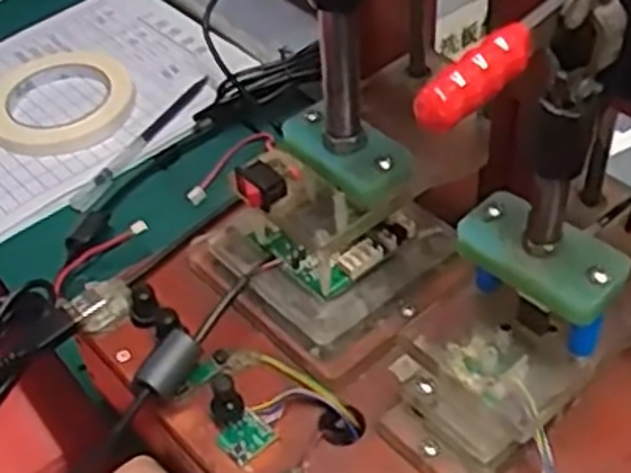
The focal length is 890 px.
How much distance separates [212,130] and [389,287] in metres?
0.257

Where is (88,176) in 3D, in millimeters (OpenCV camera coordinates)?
(-156, -41, 604)

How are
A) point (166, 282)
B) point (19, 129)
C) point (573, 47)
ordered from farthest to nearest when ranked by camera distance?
point (19, 129) > point (166, 282) > point (573, 47)

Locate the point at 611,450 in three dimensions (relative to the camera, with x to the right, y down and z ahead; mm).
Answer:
(122, 88, 370)

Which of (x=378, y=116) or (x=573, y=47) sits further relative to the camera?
(x=378, y=116)

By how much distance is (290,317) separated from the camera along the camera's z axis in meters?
0.408

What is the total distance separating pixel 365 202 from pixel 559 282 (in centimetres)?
9.8

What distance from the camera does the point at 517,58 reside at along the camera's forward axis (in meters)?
0.245

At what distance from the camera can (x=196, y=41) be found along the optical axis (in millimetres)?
699

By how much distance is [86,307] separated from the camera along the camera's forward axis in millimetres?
431

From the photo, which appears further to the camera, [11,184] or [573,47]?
[11,184]

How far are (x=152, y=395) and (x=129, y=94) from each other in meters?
0.317

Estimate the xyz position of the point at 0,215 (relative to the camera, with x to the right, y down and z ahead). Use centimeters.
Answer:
(-21.0, -1.4, 58.5)

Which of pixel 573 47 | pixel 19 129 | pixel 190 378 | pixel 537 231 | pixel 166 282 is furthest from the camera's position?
pixel 19 129

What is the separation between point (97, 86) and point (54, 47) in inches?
2.99

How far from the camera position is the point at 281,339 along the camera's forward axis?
413 millimetres

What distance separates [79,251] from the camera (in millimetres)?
554

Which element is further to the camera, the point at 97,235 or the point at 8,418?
the point at 8,418

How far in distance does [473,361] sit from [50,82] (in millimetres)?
443

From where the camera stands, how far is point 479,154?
1.352 ft

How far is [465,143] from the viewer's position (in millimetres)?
413

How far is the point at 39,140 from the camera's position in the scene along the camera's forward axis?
62.7cm

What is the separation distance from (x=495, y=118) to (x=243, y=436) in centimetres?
18.2
